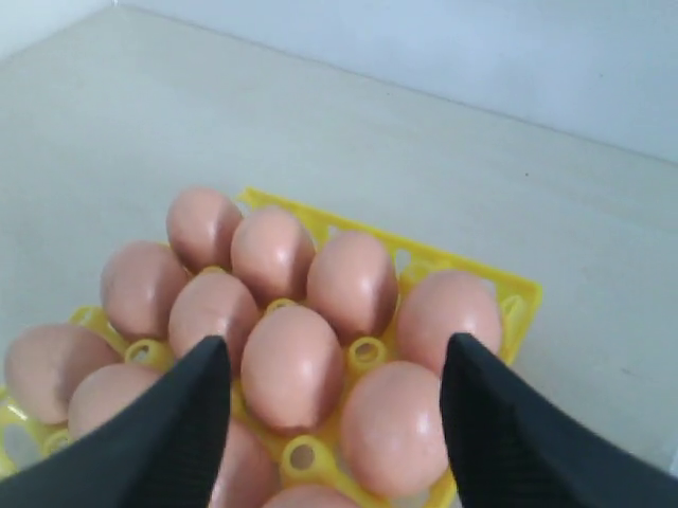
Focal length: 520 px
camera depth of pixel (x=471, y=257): 32.0 centimeters
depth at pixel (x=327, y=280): 24.9 centimeters
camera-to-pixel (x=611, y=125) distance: 35.8 centimeters
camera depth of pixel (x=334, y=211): 37.3 centimeters
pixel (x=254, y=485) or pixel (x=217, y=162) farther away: Pixel (x=217, y=162)
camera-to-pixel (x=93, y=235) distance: 40.7 centimeters
